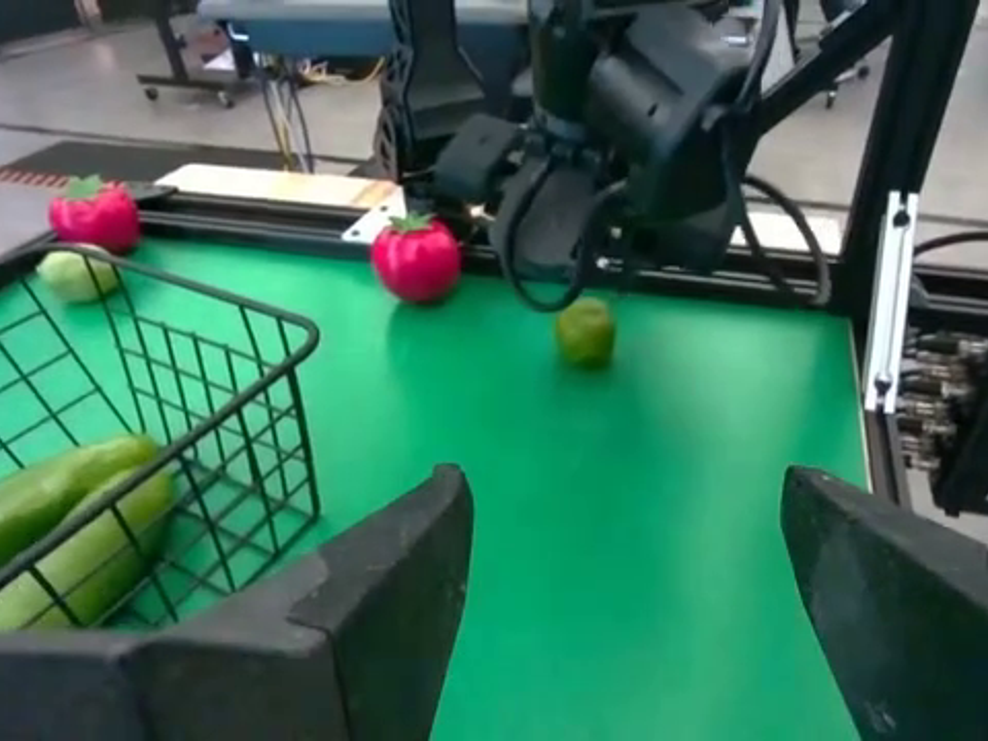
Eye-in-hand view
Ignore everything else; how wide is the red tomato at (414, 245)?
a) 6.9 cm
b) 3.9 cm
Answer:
a) 6.9 cm
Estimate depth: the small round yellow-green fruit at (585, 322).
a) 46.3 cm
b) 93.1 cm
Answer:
a) 46.3 cm
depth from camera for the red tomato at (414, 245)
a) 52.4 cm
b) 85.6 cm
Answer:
a) 52.4 cm
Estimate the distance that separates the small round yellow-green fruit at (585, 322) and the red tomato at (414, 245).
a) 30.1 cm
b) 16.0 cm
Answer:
b) 16.0 cm
